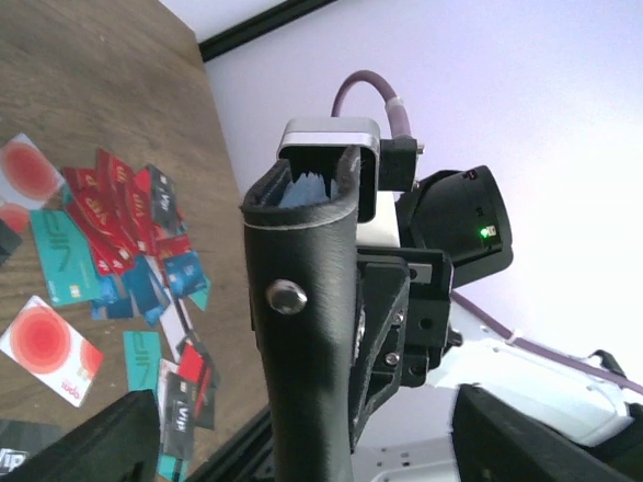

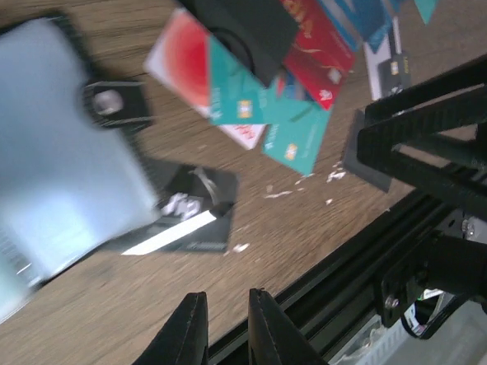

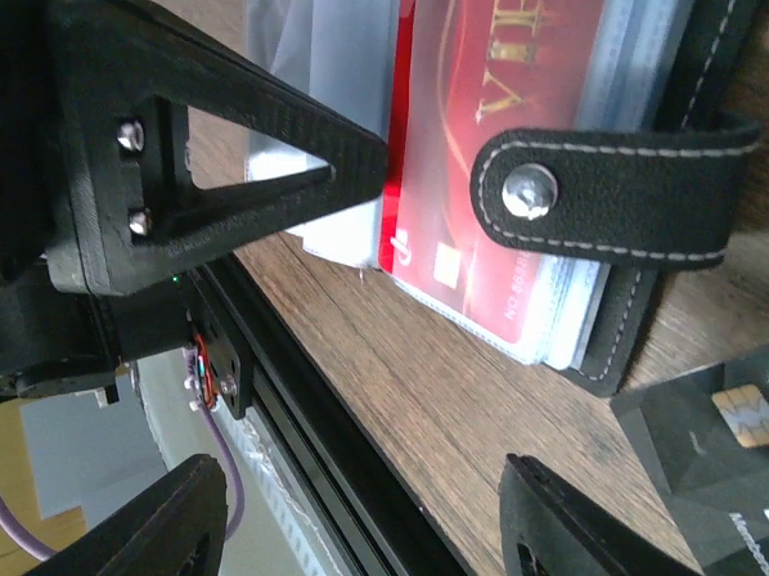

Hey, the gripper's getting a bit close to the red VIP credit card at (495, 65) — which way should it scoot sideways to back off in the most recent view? left
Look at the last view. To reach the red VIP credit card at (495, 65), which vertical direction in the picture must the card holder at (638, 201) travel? up
